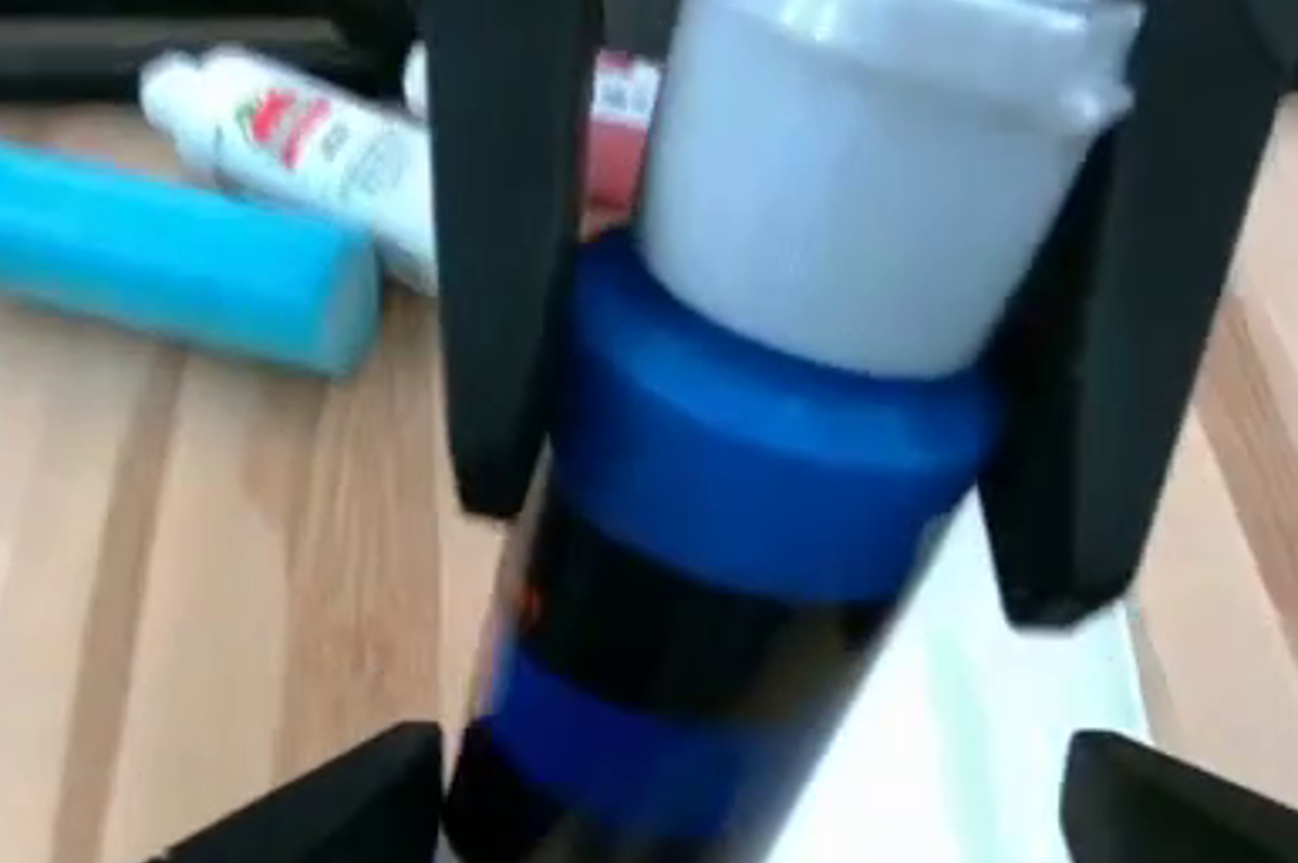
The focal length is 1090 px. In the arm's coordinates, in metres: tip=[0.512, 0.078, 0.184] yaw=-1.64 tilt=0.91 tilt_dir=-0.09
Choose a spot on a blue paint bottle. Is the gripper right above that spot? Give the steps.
Blue paint bottle: at (692, 551)
Going straight down, the gripper lands at: (760, 769)
Gap right in the picture ~ -0.010 m
Gap up in the picture ~ -0.003 m
Picture right, in the arm's axes = (cos(yaw), sin(yaw)) = (cos(-1.64), sin(-1.64)) = (-0.069, -0.998)
Picture up, in the arm's axes = (-sin(yaw), cos(yaw)) = (0.998, -0.069)
Move = gap right * picture right + gap up * picture up = -0.010 * (-0.069, -0.998) + (-0.003) * (0.998, -0.069) = (-0.002, 0.010) m
Goal = tip + move = (0.512, 0.078) + (-0.002, 0.010) = (0.510, 0.088) m
Distance to move = sqrt((-0.002)**2 + 0.010**2) = 0.010 m
Lined up (within 0.02 m)? 0.010 < 0.02, so yes
